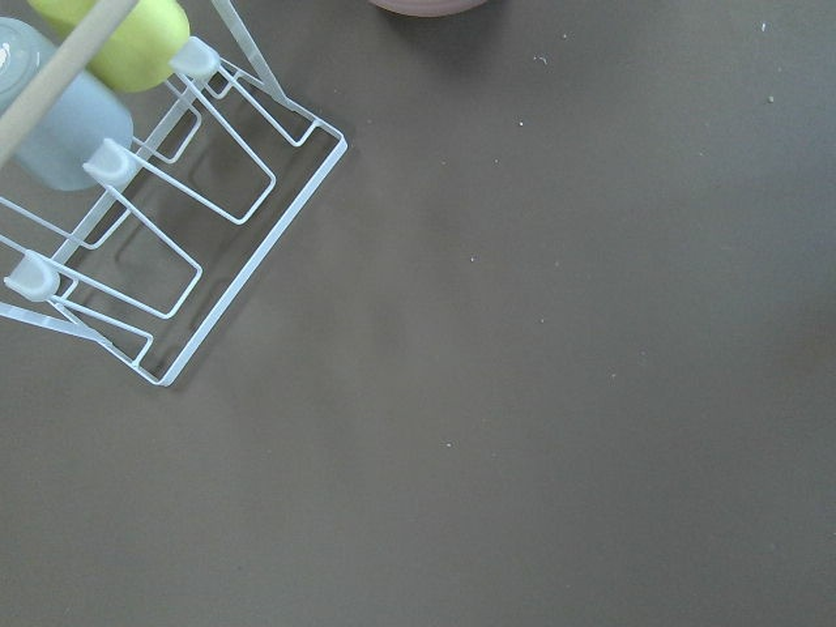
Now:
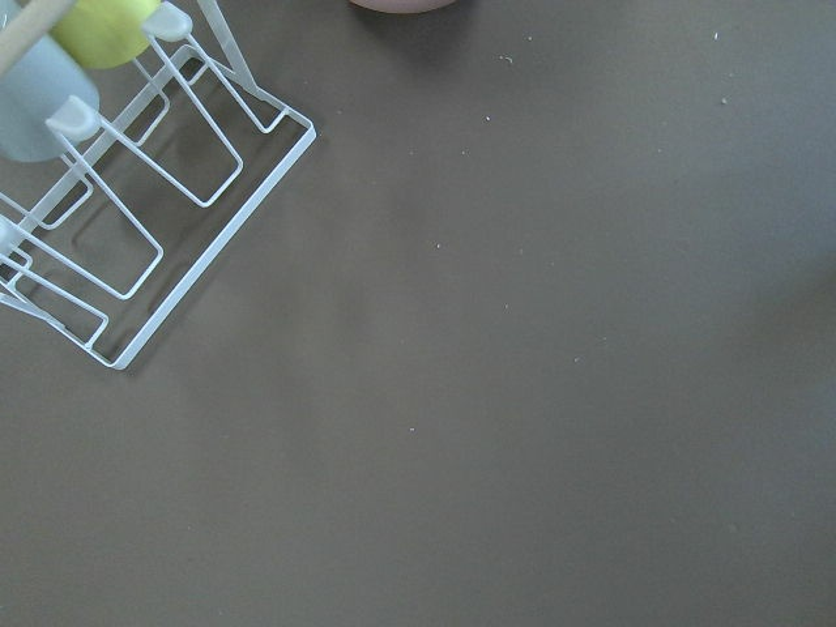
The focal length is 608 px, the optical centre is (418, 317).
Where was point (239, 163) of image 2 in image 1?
[272, 179]
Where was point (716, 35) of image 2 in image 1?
[764, 26]
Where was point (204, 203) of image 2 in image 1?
[238, 220]
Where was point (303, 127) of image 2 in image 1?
[334, 138]
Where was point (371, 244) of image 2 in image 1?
[405, 258]
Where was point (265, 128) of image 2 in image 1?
[296, 142]
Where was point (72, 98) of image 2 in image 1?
[107, 141]
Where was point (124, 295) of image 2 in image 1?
[166, 315]
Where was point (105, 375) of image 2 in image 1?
[152, 391]
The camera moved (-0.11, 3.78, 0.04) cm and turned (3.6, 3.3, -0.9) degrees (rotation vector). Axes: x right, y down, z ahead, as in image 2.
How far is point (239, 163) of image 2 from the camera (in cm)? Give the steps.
In image 1: (272, 179)
Lens distortion: small
Corrected for the turn = (272, 179) rotated by (-3.6, -3.3, 0.9) degrees = (238, 214)
Parallax in y = 214 - 163 = 51 px
Pixels from centre = 214 - 317 = -103 px
Depth = (focal length * move down - pixels from centre * move ahead) / parallax = (608 * 3.78 - (-103) * 0.04) / 51 = (2298.24 - (-4.12)) / 51 = 2302.36 / 51 = 45.1 cm
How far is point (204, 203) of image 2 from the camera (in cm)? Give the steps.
In image 1: (238, 220)
Lens distortion: small
Corrected for the turn = (238, 220) rotated by (-3.6, -3.3, 0.9) degrees = (202, 254)
Parallax in y = 254 - 203 = 51 px
Pixels from centre = 254 - 317 = -63 px
Depth = (focal length * move down - pixels from centre * move ahead) / parallax = (608 * 3.78 - (-63) * 0.04) / 51 = (2298.24 - (-2.52)) / 51 = 2300.76 / 51 = 45.1 cm
